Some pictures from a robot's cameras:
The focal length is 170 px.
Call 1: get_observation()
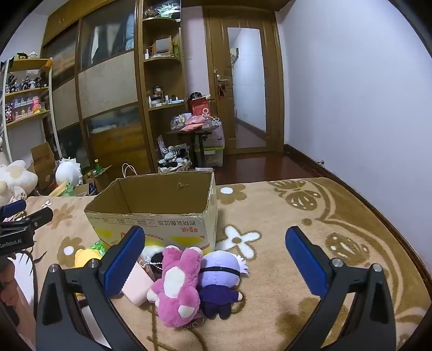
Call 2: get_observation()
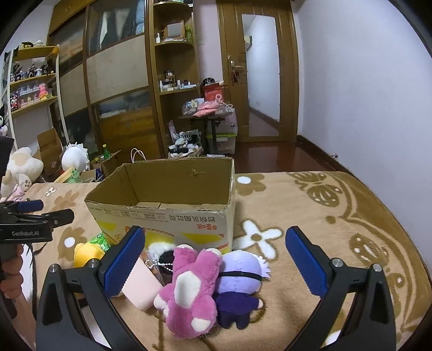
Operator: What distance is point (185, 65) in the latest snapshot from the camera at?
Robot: 48.2 inches
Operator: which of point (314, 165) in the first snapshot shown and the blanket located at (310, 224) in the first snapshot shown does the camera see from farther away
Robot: point (314, 165) in the first snapshot shown
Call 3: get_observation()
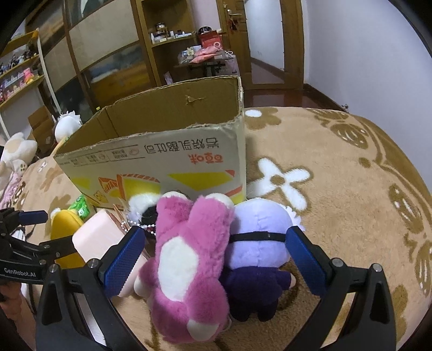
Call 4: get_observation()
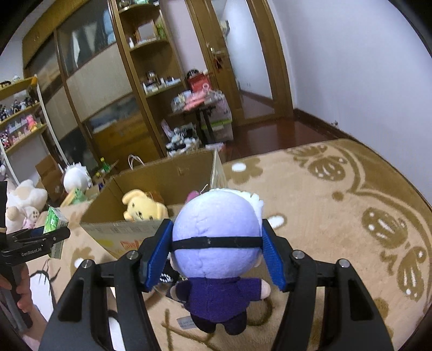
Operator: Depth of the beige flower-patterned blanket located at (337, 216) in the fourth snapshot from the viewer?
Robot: 8.0 inches
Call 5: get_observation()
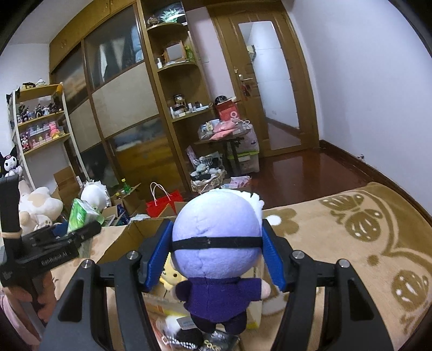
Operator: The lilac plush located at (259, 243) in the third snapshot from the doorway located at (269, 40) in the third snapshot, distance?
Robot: 78.5 inches
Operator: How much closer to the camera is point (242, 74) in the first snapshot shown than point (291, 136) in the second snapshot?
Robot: 10.6 inches
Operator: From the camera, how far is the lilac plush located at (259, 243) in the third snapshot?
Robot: 4.2 inches
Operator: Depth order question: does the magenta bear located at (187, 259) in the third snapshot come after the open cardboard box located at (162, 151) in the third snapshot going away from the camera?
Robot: no
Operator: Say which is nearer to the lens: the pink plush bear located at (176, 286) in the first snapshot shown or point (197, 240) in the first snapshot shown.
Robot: the pink plush bear located at (176, 286) in the first snapshot shown
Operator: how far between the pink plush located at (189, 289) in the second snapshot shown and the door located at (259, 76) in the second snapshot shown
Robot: 79.6 inches
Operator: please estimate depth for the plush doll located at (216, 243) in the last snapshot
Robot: 3.4 inches
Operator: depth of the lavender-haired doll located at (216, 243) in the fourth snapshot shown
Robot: 3.4 inches
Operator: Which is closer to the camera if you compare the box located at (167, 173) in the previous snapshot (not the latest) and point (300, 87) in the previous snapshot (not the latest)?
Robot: the box located at (167, 173) in the previous snapshot (not the latest)
